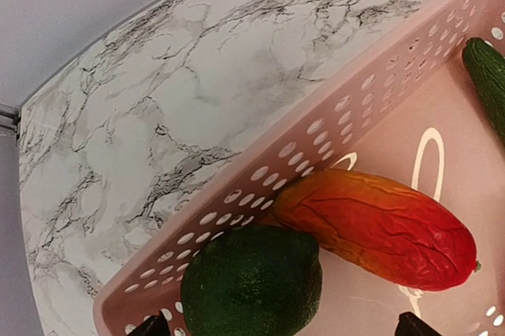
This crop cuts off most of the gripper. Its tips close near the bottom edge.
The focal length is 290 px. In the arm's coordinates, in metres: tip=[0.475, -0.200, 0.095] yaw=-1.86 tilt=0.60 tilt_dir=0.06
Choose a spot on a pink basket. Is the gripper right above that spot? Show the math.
Pink basket: at (374, 95)
Going straight down, the gripper lands at: (297, 308)
Error right in the image ~ 0.039 m
Error up in the image ~ 0.099 m
Image right, in the arm's axes = (cos(yaw), sin(yaw)) = (cos(-1.86), sin(-1.86)) = (-0.285, -0.958)
Image up, in the arm's axes = (-sin(yaw), cos(yaw)) = (0.958, -0.285)
Move = error right * image right + error up * image up = 0.039 * (-0.285, -0.958) + 0.099 * (0.958, -0.285) = (0.084, -0.066) m
New position = tip + move = (0.475, -0.200) + (0.084, -0.066) = (0.559, -0.266) m
Distance to move = sqrt(0.084**2 + (-0.066)**2) = 0.107 m
Lined up (within 0.02 m)? 0.107 >= 0.02, so no
